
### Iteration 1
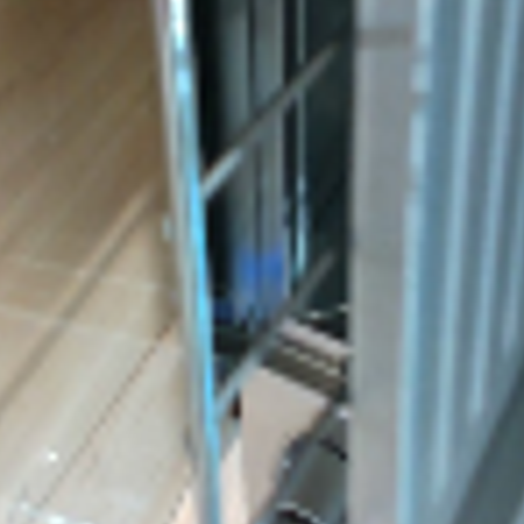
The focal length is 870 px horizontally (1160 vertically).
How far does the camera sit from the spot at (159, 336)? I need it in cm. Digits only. 26.6

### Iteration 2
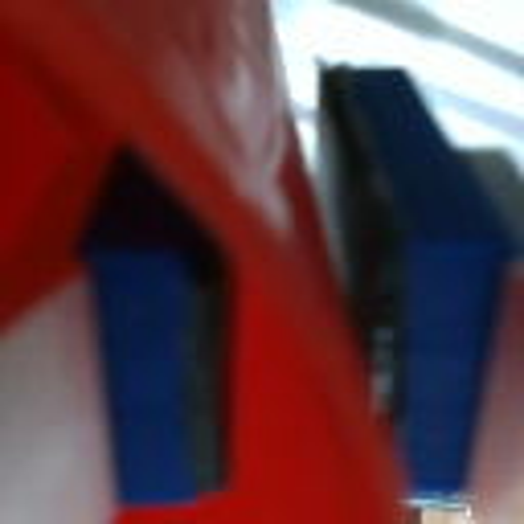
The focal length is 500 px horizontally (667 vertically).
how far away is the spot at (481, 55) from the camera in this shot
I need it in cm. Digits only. 22.4
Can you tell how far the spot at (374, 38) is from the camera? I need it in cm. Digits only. 21.3
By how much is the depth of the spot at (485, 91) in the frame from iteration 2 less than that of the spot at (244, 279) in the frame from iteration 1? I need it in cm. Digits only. 3.9
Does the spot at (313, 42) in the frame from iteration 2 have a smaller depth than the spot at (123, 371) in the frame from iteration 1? Yes.
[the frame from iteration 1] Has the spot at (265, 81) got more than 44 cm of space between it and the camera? No.
